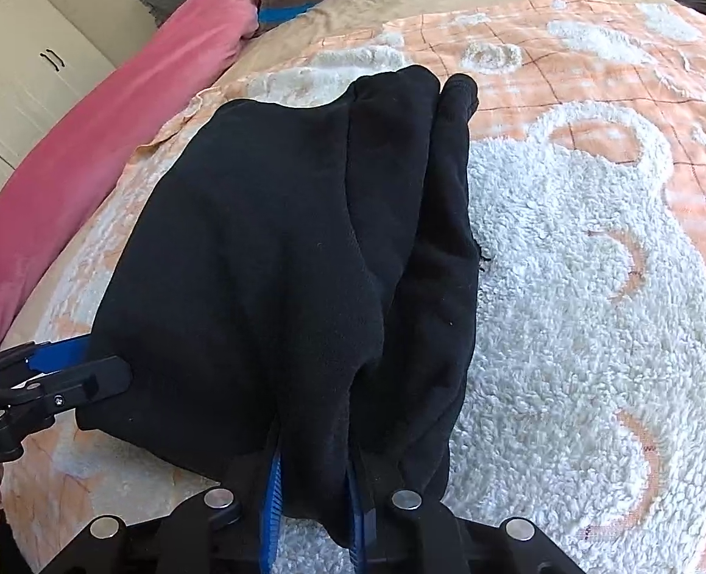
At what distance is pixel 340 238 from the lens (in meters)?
0.123

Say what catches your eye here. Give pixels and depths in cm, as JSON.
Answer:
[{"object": "black garment", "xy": [292, 263], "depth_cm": 12.5}]

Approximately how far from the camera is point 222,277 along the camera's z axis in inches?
5.56

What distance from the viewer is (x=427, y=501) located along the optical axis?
71mm

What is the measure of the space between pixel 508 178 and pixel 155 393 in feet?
0.665

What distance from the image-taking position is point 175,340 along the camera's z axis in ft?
0.442

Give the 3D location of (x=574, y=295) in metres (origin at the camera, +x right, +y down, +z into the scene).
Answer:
(0.090, 0.001, 0.133)

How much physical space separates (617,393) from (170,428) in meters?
0.172

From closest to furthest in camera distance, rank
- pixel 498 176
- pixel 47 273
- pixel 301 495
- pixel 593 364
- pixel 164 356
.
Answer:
pixel 301 495
pixel 593 364
pixel 164 356
pixel 498 176
pixel 47 273

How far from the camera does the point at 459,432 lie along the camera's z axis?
123 millimetres

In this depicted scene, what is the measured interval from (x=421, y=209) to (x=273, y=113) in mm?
142

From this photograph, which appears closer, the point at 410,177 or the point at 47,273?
the point at 410,177

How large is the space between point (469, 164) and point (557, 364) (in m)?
0.128

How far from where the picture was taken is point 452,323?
120mm

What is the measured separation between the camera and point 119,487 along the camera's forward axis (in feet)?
0.535

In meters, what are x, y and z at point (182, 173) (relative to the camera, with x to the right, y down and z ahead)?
(-0.093, -0.066, 0.188)

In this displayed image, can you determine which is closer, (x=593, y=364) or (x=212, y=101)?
(x=593, y=364)

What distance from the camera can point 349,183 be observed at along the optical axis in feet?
0.471
